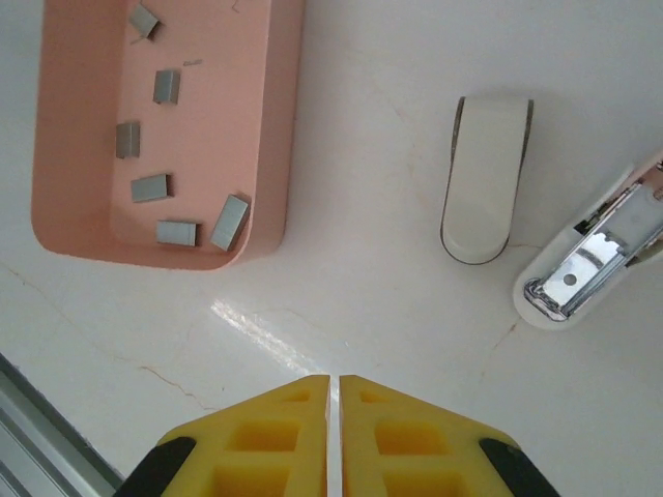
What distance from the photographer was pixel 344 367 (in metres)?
0.192

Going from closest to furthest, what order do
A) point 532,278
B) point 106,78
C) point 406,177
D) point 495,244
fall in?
1. point 495,244
2. point 532,278
3. point 406,177
4. point 106,78

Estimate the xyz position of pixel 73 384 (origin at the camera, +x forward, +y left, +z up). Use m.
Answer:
(0.252, 0.160, -0.085)

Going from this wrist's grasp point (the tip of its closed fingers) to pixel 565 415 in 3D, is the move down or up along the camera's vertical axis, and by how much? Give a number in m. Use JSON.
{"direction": "down", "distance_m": 0.033}

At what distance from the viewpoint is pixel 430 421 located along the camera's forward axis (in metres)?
0.069

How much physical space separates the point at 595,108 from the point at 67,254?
24.7 cm

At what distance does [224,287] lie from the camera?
216mm

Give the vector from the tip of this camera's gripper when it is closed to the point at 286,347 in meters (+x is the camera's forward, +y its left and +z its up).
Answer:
(0.109, 0.023, -0.016)

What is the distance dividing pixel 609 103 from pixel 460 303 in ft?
0.324

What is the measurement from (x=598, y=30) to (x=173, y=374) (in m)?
0.258

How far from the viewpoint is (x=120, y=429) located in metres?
0.238

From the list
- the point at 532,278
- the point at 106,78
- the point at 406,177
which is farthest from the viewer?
the point at 106,78

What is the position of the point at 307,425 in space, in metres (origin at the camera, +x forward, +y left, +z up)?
(0.068, 0.004, -0.029)

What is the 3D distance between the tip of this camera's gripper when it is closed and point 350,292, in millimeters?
100

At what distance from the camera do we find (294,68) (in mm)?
195

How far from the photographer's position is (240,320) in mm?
212

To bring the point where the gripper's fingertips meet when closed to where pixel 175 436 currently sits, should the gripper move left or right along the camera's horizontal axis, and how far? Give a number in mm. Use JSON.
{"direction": "left", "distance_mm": 26}

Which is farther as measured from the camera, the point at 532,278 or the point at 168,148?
the point at 168,148

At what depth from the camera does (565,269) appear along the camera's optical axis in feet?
0.487

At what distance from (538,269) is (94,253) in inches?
8.22

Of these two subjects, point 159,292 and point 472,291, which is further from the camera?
point 159,292

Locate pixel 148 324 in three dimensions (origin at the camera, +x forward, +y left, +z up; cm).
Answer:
(23.3, 10.4, -4.4)

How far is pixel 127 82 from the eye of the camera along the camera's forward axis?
240mm

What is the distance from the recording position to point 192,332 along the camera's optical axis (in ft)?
0.729

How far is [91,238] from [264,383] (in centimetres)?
12.7

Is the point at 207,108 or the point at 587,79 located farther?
the point at 207,108

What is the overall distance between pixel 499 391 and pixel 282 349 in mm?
101
